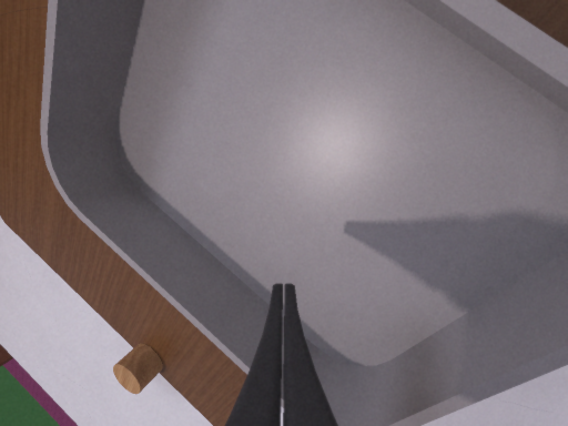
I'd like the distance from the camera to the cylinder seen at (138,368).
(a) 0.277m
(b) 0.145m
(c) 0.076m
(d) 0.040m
(a)
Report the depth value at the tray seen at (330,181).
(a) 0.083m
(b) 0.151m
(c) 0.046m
(b)
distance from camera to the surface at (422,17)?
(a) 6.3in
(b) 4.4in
(b)
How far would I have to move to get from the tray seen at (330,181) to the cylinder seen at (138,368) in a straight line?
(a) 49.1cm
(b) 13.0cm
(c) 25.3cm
(c)
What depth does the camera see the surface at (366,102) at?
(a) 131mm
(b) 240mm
(a)
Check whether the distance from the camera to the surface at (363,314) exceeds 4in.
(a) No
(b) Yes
(b)
